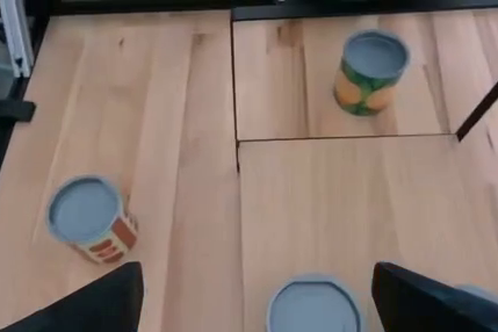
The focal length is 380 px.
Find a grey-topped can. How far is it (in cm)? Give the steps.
Pixel: (315, 323)
Edges: (267, 326), (361, 326)
Size in pixels = 361 - 267 = 94 px
Physical size: about 6.3 cm
Distance = focal length * physical size / size in pixels = 380 * 6.3 / 94 = 25.5 cm
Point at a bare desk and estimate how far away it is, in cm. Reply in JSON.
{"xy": [173, 174], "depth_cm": 39.1}
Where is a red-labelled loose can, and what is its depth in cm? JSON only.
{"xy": [88, 218], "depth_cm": 31.4}
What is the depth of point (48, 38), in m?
0.488
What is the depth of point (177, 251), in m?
0.355
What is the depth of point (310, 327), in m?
0.254
